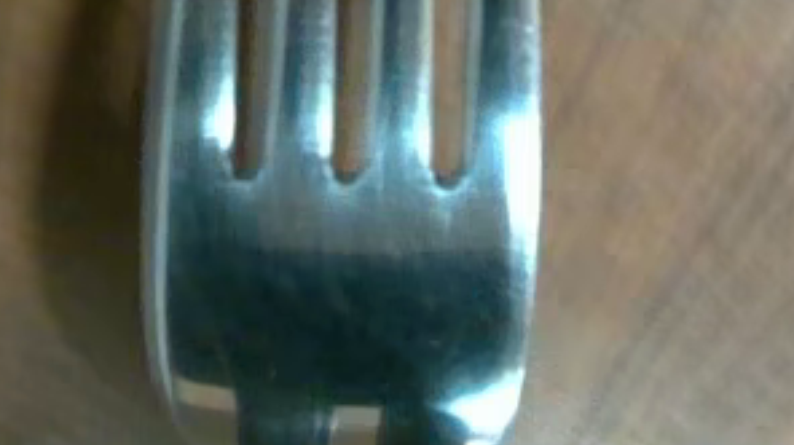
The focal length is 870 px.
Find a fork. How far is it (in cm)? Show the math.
Position in the image: (333, 280)
Edge pixels: (143, 221), (537, 223)
Size in the image = √((537 - 143)² + (223 - 221)²) = 394 px
Physical size ≈ 3.3 cm
Depth = focal length · physical size / size in the image = 870 · 3.3 / 394 = 7.3 cm
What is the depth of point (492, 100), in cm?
6.9
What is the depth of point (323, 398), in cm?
7.7
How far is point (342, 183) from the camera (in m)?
0.071
